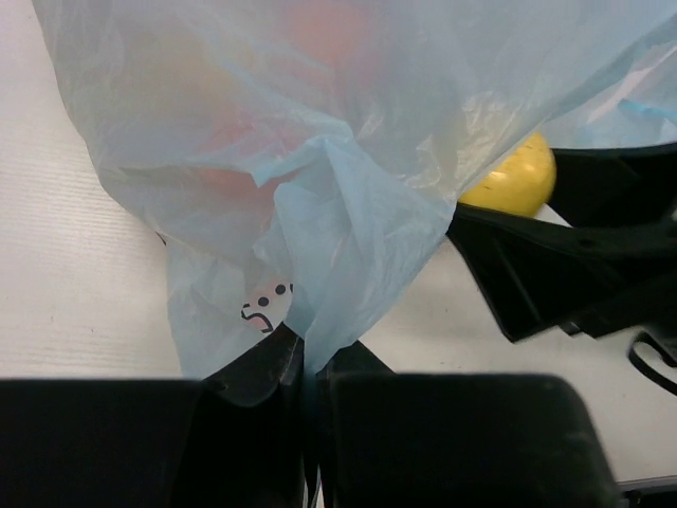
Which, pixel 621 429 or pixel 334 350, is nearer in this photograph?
pixel 334 350

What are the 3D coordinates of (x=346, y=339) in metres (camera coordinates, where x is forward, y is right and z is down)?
(0.104, 0.003, 0.020)

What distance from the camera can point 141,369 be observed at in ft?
0.923

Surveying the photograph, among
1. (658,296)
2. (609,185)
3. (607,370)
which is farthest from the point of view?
(607,370)

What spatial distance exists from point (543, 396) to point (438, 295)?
1.140 feet

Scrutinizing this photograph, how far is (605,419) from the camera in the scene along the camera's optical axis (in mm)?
441

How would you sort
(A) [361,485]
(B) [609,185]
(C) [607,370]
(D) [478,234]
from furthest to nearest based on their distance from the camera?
1. (C) [607,370]
2. (B) [609,185]
3. (D) [478,234]
4. (A) [361,485]

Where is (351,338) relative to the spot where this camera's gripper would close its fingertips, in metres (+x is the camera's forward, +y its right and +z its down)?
(-0.044, 0.010, 0.003)

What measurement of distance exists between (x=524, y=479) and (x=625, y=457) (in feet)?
1.826

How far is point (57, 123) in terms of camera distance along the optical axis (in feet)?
0.890

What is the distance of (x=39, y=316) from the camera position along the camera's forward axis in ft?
0.859

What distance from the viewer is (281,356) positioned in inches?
3.62

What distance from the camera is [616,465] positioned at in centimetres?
44.1

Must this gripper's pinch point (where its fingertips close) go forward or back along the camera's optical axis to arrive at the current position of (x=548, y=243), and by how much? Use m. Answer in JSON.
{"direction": "forward", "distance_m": 0.023}

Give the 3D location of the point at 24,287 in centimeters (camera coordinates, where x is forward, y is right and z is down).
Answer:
(26.0, -19.7, 1.7)

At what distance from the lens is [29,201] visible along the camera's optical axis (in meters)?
0.263

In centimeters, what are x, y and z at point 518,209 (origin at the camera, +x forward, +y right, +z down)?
(20.8, 9.4, -2.6)

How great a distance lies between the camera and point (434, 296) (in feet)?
1.215

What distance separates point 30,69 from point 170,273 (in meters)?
0.160

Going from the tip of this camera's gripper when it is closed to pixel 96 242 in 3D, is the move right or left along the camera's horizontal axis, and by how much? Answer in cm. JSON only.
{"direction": "left", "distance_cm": 15.4}

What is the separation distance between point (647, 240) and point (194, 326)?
26.0cm

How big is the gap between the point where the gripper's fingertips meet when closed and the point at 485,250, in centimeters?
10.0

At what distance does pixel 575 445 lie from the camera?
0.104 ft

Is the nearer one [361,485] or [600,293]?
[361,485]

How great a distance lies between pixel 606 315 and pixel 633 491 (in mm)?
422

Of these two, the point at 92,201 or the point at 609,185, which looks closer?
the point at 609,185

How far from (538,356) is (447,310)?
119 mm
